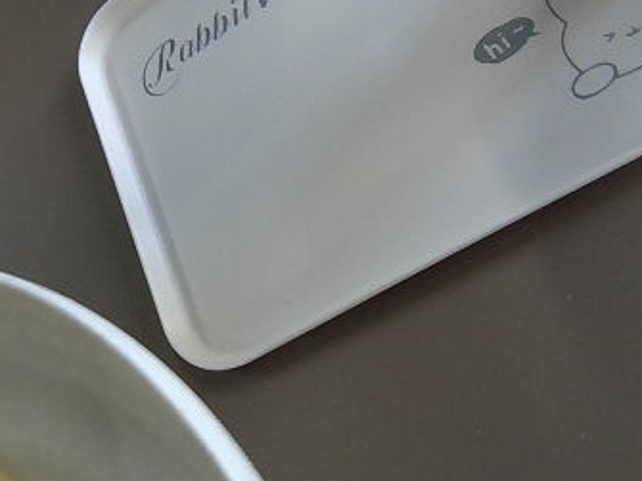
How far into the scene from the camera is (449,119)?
403 millimetres

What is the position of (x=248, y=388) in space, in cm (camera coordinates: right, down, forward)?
(-3.5, 7.1, 42.0)

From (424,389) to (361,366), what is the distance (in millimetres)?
31

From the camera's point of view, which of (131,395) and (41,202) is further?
(41,202)

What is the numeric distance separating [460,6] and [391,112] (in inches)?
2.22

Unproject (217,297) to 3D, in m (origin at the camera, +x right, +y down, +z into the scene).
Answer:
(-0.051, 0.028, 0.436)

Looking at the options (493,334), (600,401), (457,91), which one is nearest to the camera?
(600,401)

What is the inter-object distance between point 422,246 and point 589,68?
0.336ft

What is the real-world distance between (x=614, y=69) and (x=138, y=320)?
0.839 feet

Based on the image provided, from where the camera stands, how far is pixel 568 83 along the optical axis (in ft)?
1.259

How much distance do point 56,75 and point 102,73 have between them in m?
0.038

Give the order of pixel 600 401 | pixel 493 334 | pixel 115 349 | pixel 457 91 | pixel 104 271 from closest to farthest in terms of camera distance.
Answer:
pixel 115 349 < pixel 600 401 < pixel 493 334 < pixel 457 91 < pixel 104 271

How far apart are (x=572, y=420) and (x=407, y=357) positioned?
7.4 centimetres

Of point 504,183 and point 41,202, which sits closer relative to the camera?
point 504,183

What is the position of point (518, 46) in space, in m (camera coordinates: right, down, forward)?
(0.087, -0.085, 0.397)

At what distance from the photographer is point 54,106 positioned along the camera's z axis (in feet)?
1.671

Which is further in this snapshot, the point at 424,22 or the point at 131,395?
the point at 424,22

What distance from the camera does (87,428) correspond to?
0.597 ft

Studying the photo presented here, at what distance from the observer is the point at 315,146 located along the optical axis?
0.430 metres

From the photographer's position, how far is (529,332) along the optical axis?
0.370m

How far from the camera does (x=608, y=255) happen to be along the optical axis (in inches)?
14.31

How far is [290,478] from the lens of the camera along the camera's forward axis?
40.2cm

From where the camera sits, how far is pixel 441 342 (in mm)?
385
